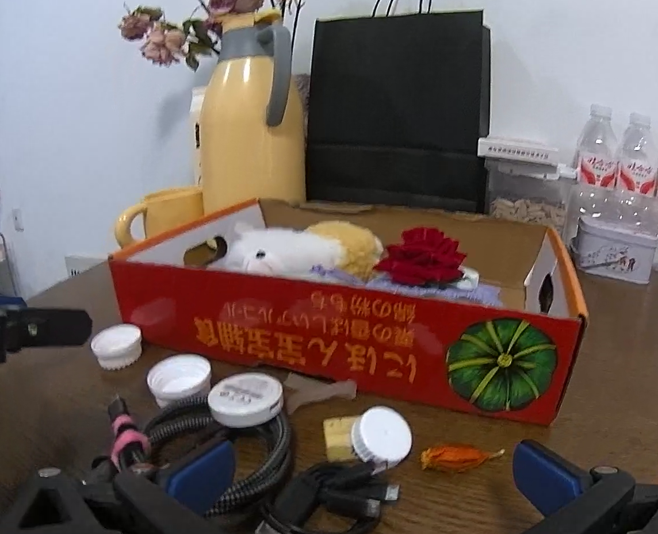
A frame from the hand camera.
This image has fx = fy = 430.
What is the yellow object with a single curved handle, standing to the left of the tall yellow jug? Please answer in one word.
Mug

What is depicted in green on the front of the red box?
A round green pumpkin with lighter yellowish ridges is depicted there.

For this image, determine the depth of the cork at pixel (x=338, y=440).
approximately 19.5 centimeters

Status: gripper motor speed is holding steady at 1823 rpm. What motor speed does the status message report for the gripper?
The reported gripper motor speed is 1823 rpm.

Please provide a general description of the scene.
A brown table stands against a pale wall and holds an open cardboard box containing soft white and yellow items and a red flower. White round caps or containers and black cables lie in front of the box, while a yellow jug, a black paper bag and clear plastic bottles stand behind or beside it. Parts of a gripper are visible along the edges of the view.

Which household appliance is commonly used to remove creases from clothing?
An iron

